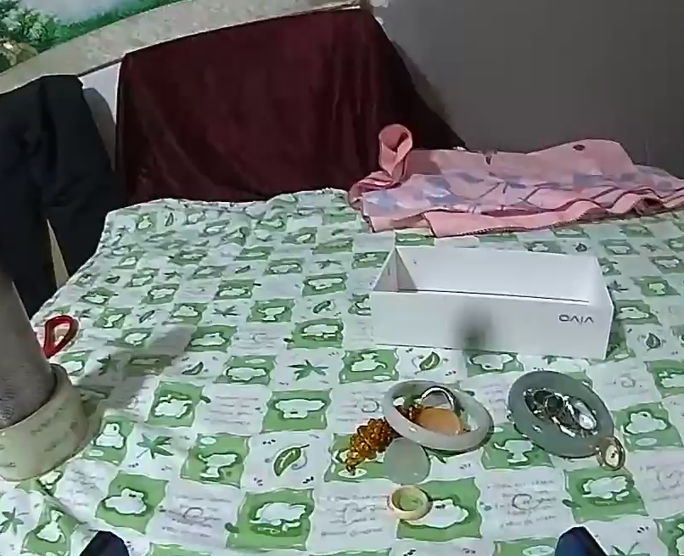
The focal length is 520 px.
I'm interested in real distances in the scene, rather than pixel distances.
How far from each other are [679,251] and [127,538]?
2.028 feet

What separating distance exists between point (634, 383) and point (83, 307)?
22.15 inches

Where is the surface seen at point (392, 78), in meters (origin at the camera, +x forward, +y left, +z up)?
(0.813, -0.080, 0.331)

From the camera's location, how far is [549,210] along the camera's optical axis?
0.62 meters

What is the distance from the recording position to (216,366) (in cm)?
41.1

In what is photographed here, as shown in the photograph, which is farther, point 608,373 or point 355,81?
point 355,81

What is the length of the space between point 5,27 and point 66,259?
0.58 meters

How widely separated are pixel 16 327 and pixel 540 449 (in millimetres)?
358

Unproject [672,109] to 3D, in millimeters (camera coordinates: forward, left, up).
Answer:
(884, -664, 383)

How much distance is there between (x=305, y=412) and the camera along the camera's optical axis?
1.135 ft

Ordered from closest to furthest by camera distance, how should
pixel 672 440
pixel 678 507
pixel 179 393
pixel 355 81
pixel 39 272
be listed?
1. pixel 678 507
2. pixel 672 440
3. pixel 179 393
4. pixel 355 81
5. pixel 39 272

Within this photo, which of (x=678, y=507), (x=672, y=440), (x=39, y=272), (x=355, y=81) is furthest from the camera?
(x=39, y=272)

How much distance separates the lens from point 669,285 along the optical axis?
454mm

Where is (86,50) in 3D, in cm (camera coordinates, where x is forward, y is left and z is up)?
(91.4, 51.0, 49.4)

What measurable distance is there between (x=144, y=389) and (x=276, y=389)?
11.0cm

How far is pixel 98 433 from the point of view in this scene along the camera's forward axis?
348 millimetres

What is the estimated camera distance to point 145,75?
0.77 m

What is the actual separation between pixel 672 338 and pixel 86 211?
3.007 ft

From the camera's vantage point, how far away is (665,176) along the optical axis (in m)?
0.73

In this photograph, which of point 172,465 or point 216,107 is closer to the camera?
point 172,465

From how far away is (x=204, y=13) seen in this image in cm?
87.8

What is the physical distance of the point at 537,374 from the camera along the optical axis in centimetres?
32.4

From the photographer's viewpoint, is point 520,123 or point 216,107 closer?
point 216,107
